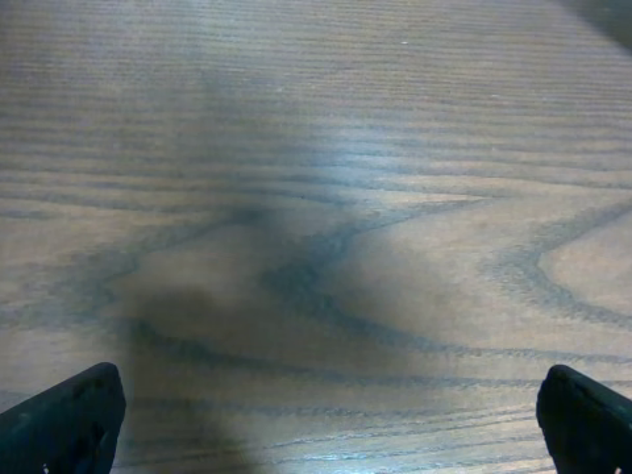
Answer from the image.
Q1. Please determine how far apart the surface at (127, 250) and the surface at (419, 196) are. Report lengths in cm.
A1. 13.3 centimetres

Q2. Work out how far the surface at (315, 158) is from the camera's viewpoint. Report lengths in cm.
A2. 20.4 centimetres

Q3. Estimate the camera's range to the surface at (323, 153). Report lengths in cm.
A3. 20.5 centimetres

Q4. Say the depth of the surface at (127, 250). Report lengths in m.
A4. 0.179 metres

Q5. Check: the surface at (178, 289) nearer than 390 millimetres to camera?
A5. yes

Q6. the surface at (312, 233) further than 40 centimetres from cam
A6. no

